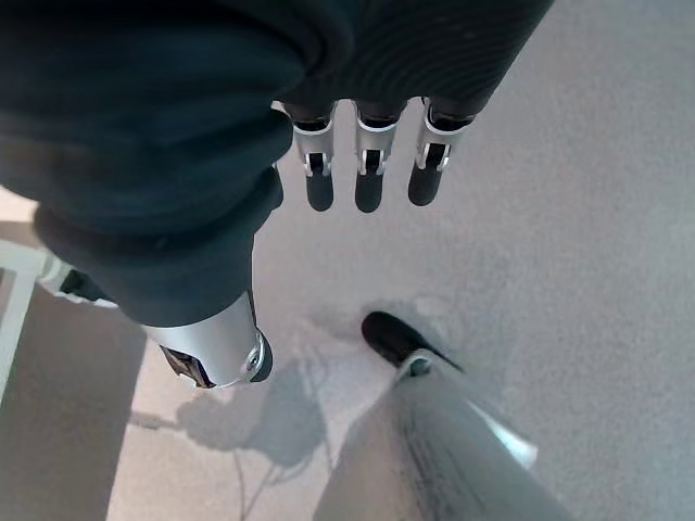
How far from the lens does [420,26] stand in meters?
0.07

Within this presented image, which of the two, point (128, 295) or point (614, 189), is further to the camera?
point (614, 189)

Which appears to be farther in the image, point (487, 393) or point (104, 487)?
point (104, 487)

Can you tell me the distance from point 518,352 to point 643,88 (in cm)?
52.0

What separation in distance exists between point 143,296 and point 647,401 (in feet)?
2.31

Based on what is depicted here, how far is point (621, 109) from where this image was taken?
60.0 cm

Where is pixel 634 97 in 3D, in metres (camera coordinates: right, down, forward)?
(0.532, -0.317, 0.600)

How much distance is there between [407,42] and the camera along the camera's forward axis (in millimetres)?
74

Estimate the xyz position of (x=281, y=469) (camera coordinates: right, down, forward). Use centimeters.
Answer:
(-8.8, 33.0, 58.8)

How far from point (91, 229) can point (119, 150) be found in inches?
0.95

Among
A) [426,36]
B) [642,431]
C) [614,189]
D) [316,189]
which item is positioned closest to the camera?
[426,36]

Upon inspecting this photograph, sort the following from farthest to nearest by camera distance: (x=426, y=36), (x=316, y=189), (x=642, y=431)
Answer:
(x=642, y=431) > (x=316, y=189) > (x=426, y=36)

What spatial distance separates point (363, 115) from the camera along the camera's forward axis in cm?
15.4

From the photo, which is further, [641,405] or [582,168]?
[582,168]

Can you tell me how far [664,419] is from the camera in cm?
51.2

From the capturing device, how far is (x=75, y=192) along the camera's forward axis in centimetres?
6.3

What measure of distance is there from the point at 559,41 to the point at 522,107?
0.15 meters

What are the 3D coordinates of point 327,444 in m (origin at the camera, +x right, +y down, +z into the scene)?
(-0.009, 0.285, 0.583)

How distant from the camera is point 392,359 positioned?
1.875ft

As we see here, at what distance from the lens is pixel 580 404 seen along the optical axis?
1.752ft

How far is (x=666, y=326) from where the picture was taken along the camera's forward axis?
532mm

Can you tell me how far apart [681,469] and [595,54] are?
705 millimetres

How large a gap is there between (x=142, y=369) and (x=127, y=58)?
0.73 meters
